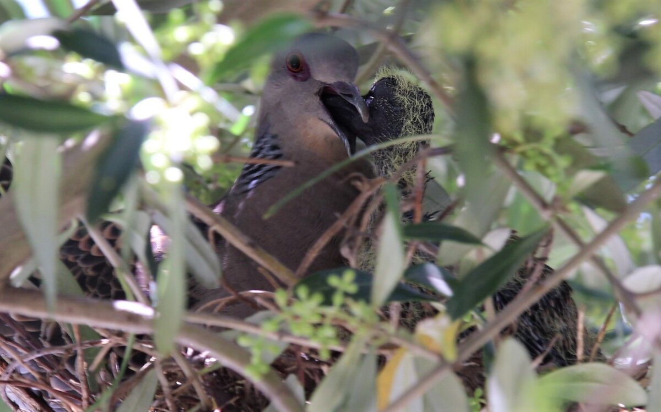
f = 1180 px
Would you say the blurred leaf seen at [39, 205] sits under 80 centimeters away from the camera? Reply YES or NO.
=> YES
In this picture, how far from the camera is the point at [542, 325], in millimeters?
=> about 590 millimeters
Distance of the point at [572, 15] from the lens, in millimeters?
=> about 363 millimeters
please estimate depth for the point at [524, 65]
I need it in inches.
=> about 14.5 inches
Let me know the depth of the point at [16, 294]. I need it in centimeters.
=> about 43.8 centimeters
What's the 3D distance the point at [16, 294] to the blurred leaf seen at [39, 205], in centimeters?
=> about 5.8 centimeters
